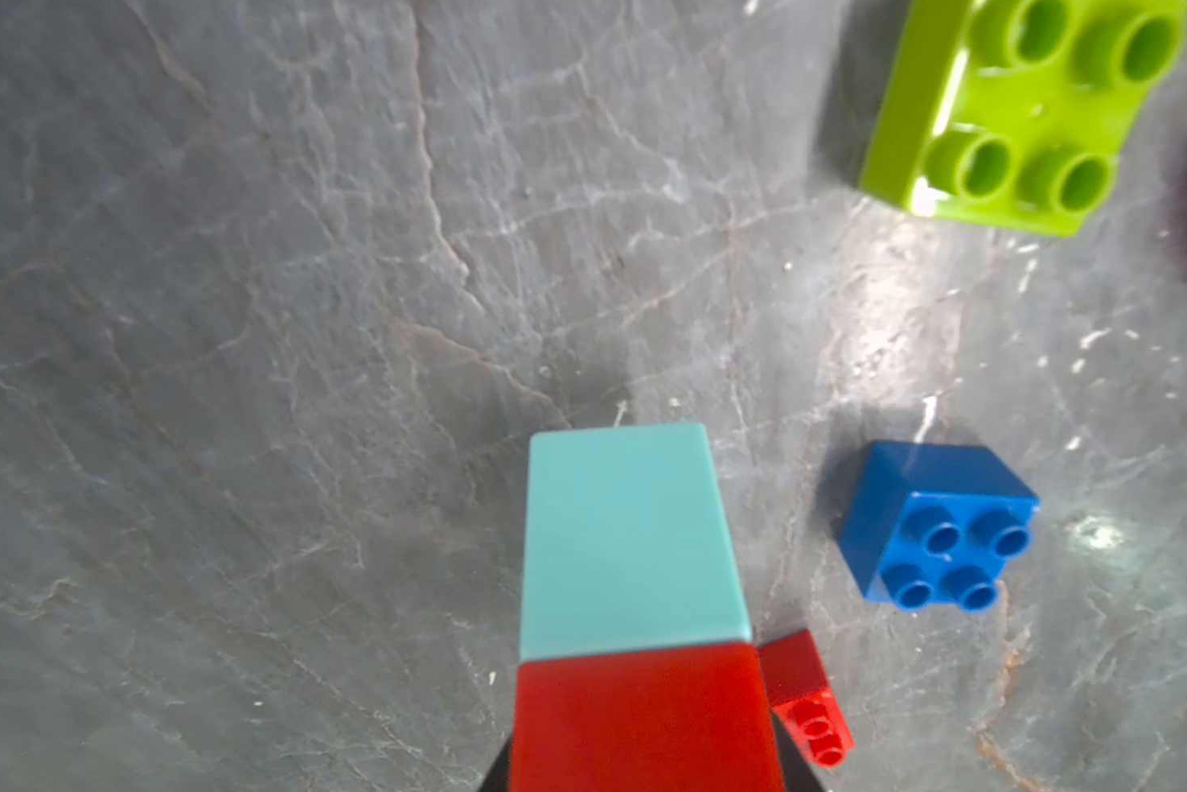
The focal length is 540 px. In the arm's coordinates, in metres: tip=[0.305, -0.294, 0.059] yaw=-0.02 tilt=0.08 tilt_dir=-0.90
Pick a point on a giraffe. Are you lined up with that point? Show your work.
Giraffe: at (630, 539)
Where the gripper would land: (636, 525)
Error right in the picture ≈ -0.003 m
Error up in the picture ≈ 0.034 m (as if seen from straight overhead; perspective puts the point's pixel below the landing spot)
Picture right, in the arm's axes = (cos(yaw), sin(yaw)) = (cos(-0.02), sin(-0.02)) = (1.000, -0.020)
Picture up, in the arm's axes = (-sin(yaw), cos(yaw)) = (0.020, 1.000)
Move = error right × picture right + error up × picture up = -0.003 × (1.000, -0.020) + 0.034 × (0.020, 1.000) = (-0.002, 0.034) m
Target = tip + move = (0.305, -0.294) + (-0.002, 0.034) = (0.303, -0.260) m
Length of the move = √((-0.002)² + 0.034²) = 0.034 m
Lined up (within 0.02 m)? 0.034 ≥ 0.02, so no
